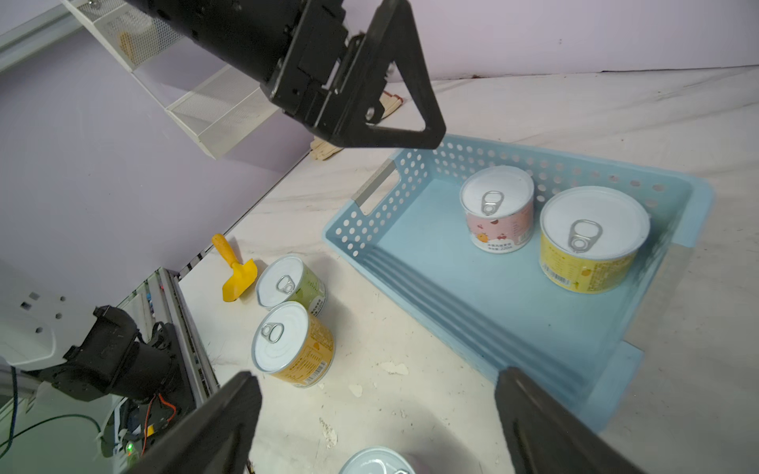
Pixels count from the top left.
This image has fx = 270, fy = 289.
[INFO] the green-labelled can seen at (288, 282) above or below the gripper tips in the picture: above
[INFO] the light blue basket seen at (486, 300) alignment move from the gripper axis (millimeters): right 120, down 106
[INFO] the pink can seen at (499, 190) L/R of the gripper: right
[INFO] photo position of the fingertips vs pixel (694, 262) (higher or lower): lower
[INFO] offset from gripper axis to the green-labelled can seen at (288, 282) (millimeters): left 114, down 122
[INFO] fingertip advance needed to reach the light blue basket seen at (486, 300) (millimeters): 168
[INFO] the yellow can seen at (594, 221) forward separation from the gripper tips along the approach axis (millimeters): 152
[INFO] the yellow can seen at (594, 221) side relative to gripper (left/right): right
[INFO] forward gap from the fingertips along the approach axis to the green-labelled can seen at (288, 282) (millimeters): 219
